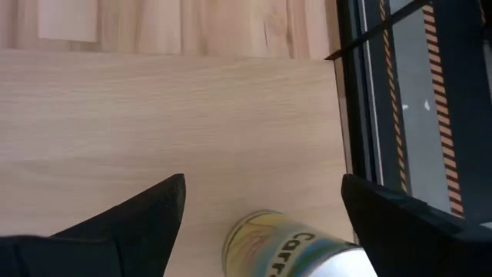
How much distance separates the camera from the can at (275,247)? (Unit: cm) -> Roughly 13.4cm
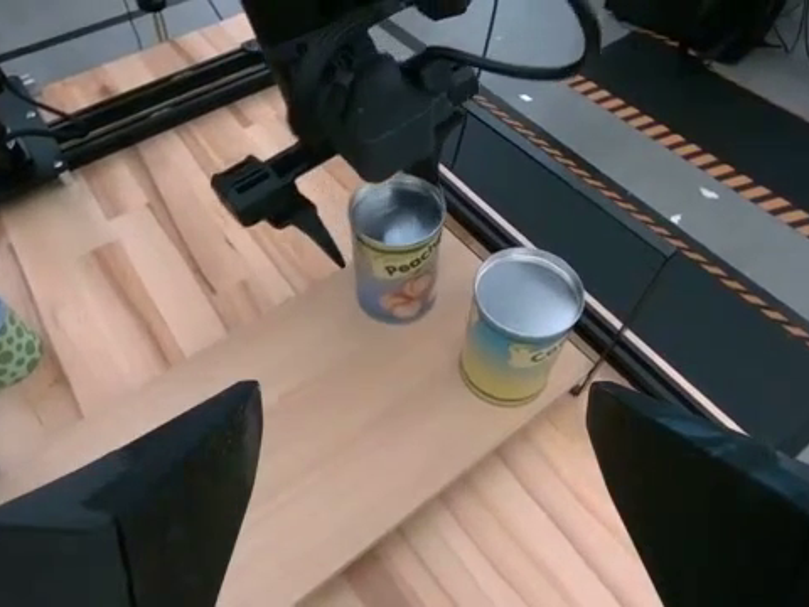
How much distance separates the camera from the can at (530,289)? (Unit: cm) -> Roughly 34.4cm
